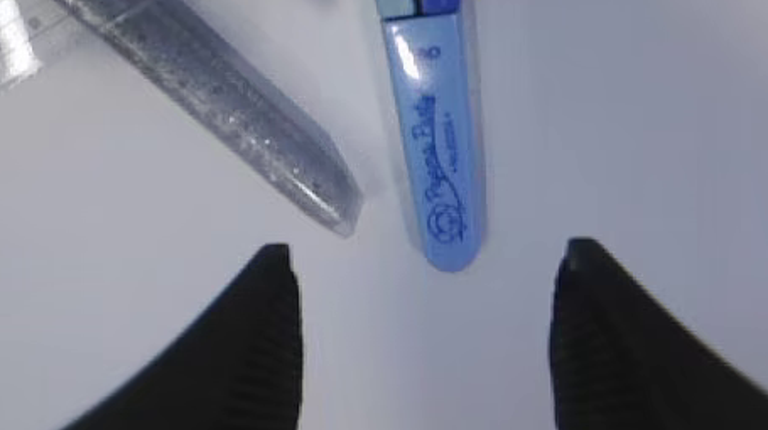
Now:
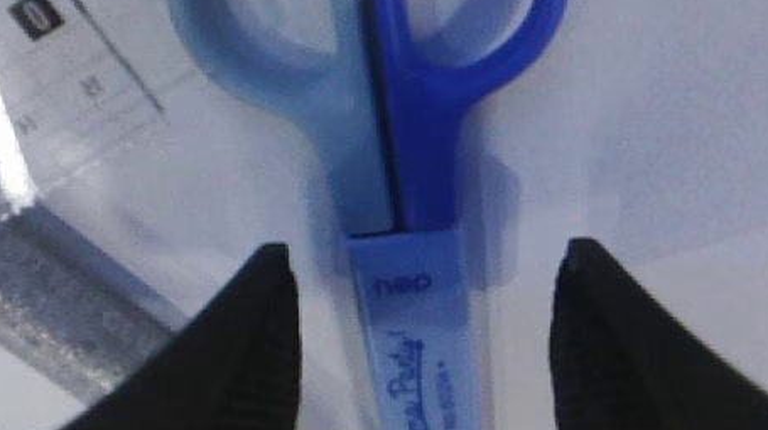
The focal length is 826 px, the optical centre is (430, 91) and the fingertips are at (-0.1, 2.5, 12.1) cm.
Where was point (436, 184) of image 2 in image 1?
out of view
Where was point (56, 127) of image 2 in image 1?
out of view
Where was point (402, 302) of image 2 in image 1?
[421, 67]
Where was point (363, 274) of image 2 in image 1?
[394, 47]
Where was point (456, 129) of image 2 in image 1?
out of view
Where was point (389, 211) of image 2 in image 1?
[412, 1]
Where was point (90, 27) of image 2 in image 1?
out of view
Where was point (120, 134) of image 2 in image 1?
out of view
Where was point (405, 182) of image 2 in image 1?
out of view
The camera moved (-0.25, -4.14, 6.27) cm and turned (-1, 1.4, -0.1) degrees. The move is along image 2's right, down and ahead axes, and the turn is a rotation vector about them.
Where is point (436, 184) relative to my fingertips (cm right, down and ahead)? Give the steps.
Same point in image 1: out of view, so can't triangulate
Depth by eye ≈ 12.0 cm
Right of the camera = (x − centre x) × depth / focal length = (436 − 430) × 12.0 / 826 = 0.1 cm
Down from the camera = (y − centre y) × depth / focal length = (184 − 91) × 12.0 / 826 = 1.4 cm
Offset = (right, down, depth) − fingertips = (0.1, 1.4, 12.0) − (-0.1, 2.5, 12.1) = (0.2, -1.1, -0.1) cm
Between the fingers? maybe
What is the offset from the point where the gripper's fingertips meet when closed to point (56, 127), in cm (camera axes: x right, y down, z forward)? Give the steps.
Same point in image 1: out of view, so can't triangulate
Depth by eye ≈ 10.6 cm
Right of the camera = (x − centre x) × depth / focal length = (56 − 430) × 10.6 / 826 = -4.8 cm
Down from the camera = (y − centre y) × depth / focal length = (127 − 91) × 10.6 / 826 = 0.5 cm
Offset = (right, down, depth) − fingertips = (-4.8, 0.5, 10.6) − (-0.1, 2.5, 12.1) = (-4.7, -2.0, -1.5) cm
Between the fingers? no
